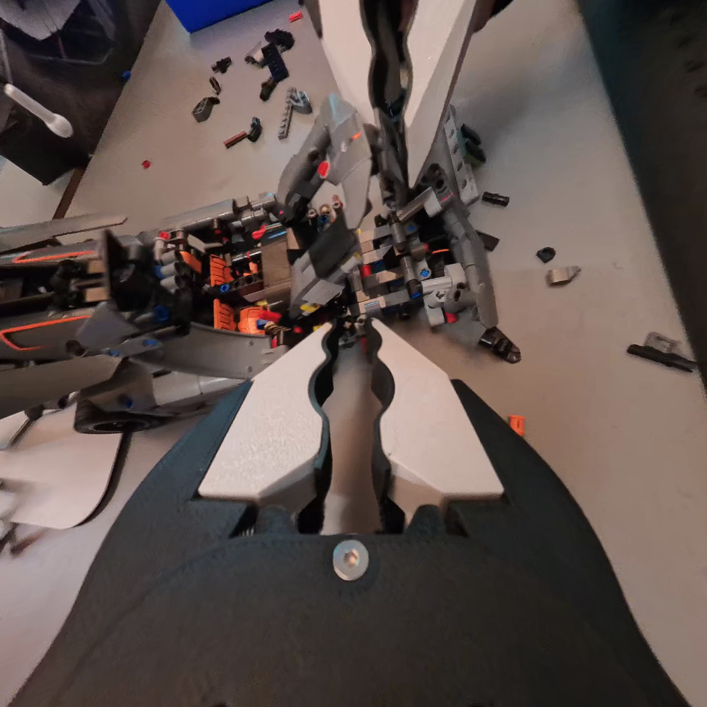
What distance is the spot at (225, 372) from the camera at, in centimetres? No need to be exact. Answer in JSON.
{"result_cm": 14}
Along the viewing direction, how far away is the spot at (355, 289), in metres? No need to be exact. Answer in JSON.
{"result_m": 0.16}
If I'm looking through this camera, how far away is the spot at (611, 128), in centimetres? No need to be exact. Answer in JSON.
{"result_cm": 19}
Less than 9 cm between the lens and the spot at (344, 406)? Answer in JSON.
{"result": false}
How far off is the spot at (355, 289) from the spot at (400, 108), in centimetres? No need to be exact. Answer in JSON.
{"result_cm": 10}
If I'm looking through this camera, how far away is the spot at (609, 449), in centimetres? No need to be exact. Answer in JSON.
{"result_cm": 13}
